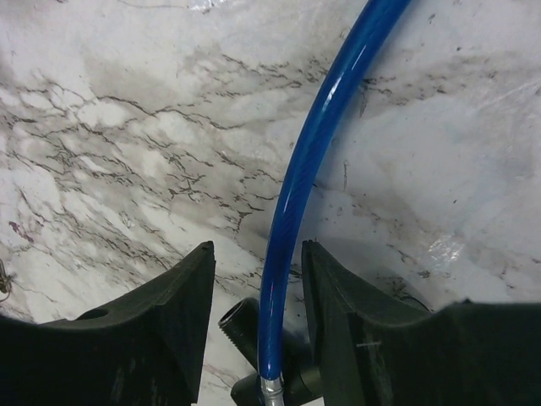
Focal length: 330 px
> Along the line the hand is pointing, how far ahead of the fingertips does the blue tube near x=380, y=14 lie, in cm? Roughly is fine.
4 cm.
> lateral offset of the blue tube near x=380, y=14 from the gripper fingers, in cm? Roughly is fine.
Right 4 cm.
